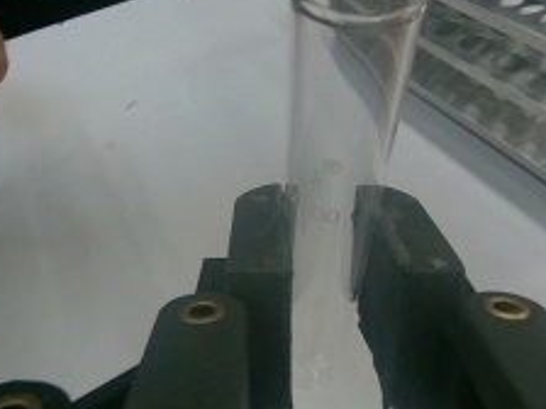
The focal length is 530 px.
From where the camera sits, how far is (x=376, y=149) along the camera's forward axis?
0.075 meters

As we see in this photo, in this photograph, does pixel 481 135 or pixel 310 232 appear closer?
pixel 310 232

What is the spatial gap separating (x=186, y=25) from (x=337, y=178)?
1.235 feet

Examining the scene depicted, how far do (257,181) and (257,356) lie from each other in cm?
21.4

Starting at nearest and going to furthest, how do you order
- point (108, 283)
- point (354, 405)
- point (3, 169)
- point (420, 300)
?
point (420, 300) → point (354, 405) → point (108, 283) → point (3, 169)

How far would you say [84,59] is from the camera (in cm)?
40.1

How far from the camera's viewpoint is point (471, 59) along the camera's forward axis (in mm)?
268

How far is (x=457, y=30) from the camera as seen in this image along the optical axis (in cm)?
27.3

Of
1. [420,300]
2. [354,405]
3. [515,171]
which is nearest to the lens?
[420,300]

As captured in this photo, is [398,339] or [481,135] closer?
[398,339]

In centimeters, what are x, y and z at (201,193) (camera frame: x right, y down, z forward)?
(-3.8, -0.6, 28.7)

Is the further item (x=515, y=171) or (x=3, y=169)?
(x=3, y=169)

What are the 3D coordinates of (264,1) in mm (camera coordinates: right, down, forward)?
(-7, -163, 436)

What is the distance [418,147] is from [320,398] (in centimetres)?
15.5

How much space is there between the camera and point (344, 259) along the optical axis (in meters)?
0.088

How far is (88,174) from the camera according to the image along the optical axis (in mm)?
310

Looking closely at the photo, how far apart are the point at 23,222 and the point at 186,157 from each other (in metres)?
0.095

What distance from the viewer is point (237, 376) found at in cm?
5.9

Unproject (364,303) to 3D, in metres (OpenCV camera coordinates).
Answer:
(0.016, 0.017, 0.091)

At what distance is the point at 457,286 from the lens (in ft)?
0.251

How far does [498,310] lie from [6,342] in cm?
22.7

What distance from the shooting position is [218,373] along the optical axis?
60 millimetres

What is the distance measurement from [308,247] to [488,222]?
7.49 inches
